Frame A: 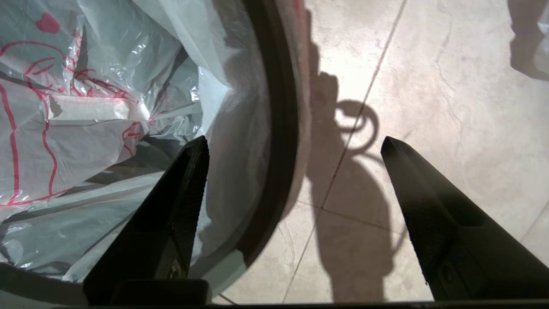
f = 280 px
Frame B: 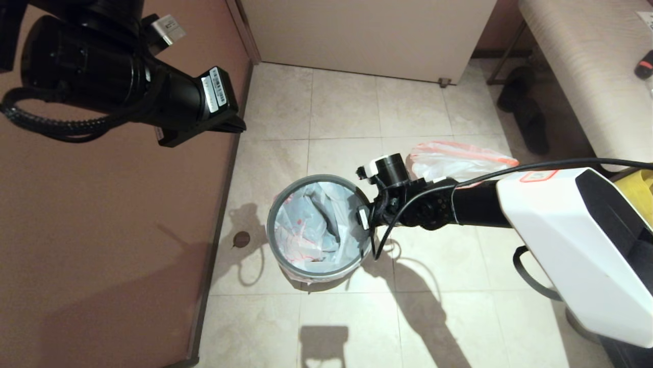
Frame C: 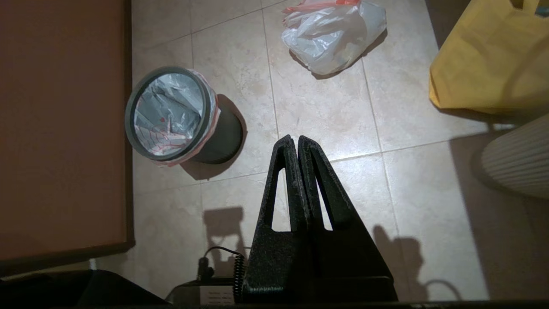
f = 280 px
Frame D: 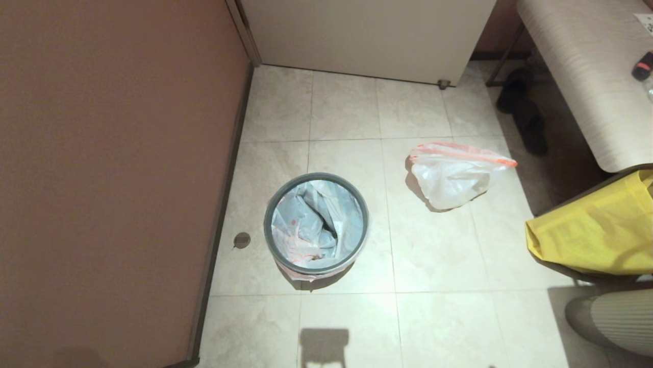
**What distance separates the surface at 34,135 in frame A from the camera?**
21.0 cm

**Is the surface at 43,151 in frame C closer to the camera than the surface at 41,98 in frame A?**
nope

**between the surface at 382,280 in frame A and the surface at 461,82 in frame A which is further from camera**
the surface at 382,280 in frame A

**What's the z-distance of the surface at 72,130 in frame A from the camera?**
22.7 cm

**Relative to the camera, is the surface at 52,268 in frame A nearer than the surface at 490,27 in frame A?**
yep

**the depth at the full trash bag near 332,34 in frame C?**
72.5 cm

